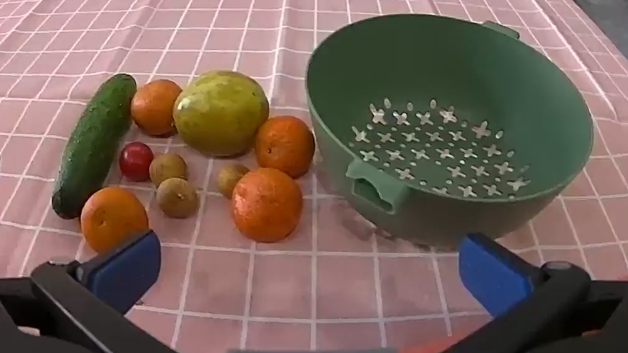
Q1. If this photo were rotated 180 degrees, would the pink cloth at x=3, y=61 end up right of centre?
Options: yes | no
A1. yes

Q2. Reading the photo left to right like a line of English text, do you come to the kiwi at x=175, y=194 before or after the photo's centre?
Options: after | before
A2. before

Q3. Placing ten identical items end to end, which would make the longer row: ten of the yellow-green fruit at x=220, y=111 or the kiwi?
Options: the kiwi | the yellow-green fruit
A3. the yellow-green fruit

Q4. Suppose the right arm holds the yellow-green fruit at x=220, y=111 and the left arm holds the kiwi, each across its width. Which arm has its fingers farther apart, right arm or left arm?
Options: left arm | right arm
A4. right arm

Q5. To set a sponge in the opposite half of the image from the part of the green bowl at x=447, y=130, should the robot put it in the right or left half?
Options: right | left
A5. left

